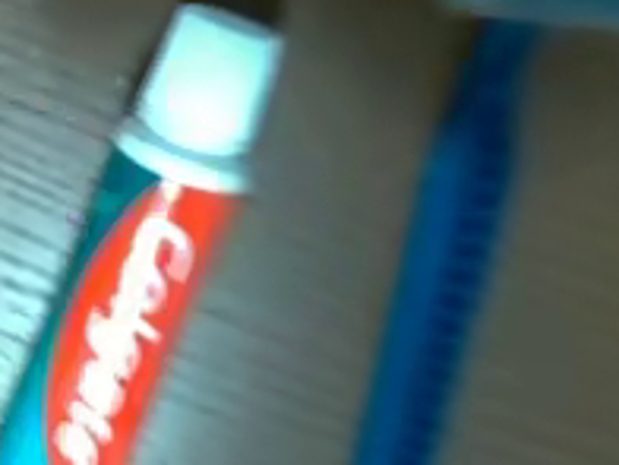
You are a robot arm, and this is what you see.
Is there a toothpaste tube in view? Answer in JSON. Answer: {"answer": true}
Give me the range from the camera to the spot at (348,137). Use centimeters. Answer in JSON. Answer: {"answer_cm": 17.5}
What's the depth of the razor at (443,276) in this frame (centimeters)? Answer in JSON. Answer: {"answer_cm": 17.8}
